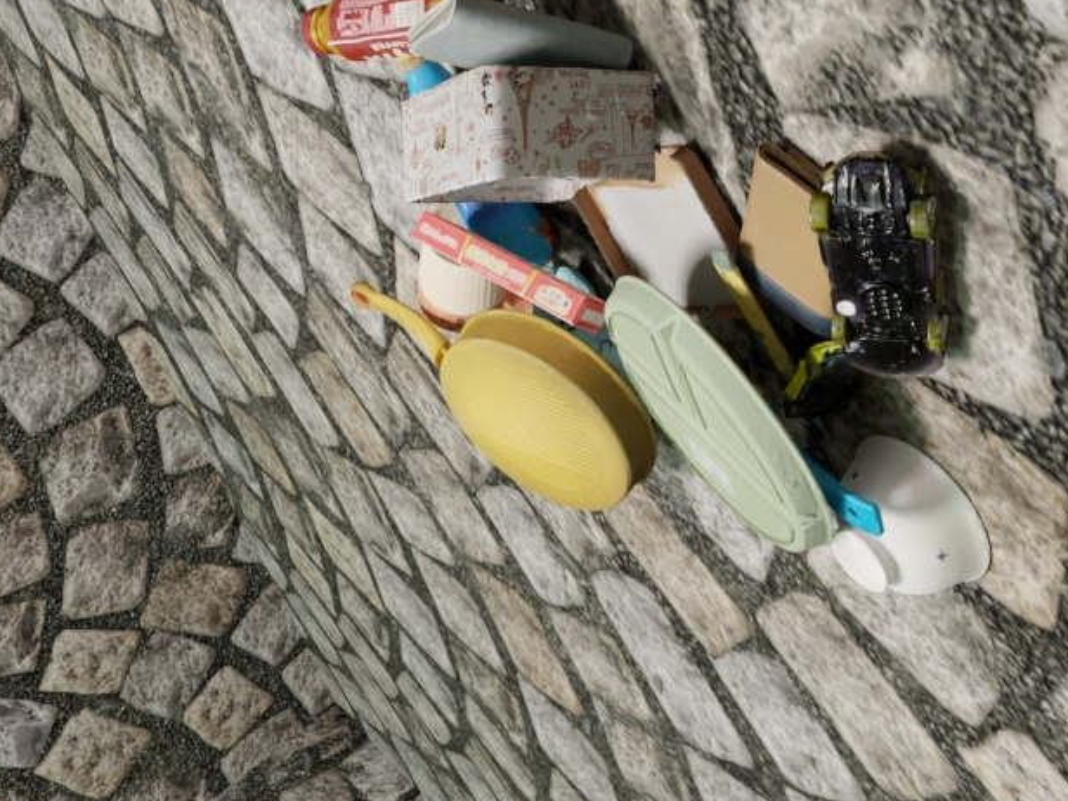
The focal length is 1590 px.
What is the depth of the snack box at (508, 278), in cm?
123.9
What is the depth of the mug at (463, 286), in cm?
141.2
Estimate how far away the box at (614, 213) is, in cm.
112.6
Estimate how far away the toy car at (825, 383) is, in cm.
104.8
